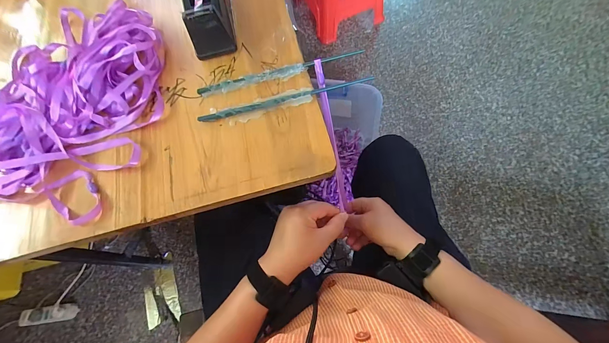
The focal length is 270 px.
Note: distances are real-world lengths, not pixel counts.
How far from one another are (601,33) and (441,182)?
3.761ft

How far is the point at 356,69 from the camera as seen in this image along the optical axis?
1.298 meters

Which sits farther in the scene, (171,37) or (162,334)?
(162,334)

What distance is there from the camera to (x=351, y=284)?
36.9 cm

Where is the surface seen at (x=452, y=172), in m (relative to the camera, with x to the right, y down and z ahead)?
(0.576, 0.006, 1.042)

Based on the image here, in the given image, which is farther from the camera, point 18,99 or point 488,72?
point 488,72

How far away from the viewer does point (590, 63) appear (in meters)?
1.196

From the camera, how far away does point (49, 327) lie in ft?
3.279

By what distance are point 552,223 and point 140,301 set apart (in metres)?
1.515

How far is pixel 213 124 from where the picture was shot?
356 millimetres

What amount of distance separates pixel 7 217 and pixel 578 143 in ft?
5.931

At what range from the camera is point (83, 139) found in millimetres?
361

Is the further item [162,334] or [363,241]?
[162,334]

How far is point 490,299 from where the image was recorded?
320 mm

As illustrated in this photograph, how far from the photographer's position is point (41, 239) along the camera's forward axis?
27.77 inches

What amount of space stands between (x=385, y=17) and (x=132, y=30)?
4.465 ft

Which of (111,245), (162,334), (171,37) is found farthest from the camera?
(111,245)

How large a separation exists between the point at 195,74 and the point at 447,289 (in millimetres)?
457

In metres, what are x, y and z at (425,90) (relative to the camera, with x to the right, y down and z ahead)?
(0.545, -0.364, 1.208)

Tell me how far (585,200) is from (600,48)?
781 mm

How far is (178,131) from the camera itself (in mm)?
357

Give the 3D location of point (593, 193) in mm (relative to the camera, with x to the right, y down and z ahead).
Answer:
(1049, 81, 971)

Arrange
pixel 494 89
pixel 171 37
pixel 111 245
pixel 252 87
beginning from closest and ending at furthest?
pixel 252 87
pixel 171 37
pixel 111 245
pixel 494 89
